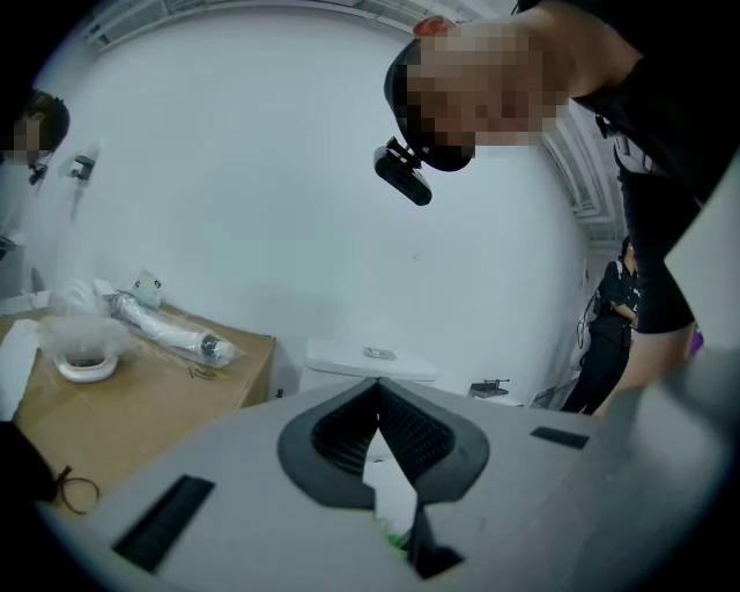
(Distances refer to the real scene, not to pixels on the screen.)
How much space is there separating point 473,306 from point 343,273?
0.60 meters

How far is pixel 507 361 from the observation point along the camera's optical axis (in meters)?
0.89

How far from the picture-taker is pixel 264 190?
438 mm

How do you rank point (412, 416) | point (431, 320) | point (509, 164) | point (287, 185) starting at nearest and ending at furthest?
point (412, 416)
point (287, 185)
point (431, 320)
point (509, 164)

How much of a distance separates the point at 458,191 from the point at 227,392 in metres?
0.99

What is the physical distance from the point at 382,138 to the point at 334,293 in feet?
2.01

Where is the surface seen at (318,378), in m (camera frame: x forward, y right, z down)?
(0.344, -0.115, 0.180)

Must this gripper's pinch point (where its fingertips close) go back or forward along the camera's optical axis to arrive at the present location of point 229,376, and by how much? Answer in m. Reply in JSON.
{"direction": "forward", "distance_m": 0.163}

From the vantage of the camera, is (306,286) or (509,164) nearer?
(306,286)

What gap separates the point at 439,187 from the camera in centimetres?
62.3

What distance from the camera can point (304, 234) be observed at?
493 mm

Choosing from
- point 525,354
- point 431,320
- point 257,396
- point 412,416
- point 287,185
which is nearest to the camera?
point 412,416

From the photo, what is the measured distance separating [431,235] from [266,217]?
57.4 centimetres

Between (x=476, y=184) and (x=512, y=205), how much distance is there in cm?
33.0

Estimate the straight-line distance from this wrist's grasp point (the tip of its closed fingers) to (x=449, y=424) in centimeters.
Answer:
5.8

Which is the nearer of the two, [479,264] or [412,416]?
[412,416]

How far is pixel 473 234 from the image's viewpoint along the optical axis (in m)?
0.70

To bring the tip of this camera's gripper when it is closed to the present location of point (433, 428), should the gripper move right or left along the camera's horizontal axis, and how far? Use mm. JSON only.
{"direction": "right", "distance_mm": 17}

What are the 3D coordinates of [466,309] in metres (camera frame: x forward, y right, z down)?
(0.719, 0.419, 0.064)

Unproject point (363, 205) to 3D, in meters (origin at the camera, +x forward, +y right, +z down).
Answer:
(0.540, -0.029, -0.298)

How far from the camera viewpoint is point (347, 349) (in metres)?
0.43

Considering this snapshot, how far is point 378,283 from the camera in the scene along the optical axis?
58.1 cm

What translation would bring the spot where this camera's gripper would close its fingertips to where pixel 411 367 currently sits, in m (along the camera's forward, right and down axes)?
(0.329, 0.095, 0.139)

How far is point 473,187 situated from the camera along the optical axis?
2.226ft

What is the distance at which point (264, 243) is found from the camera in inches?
18.05

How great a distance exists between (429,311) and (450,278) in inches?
6.50

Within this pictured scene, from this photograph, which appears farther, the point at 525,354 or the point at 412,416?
the point at 525,354
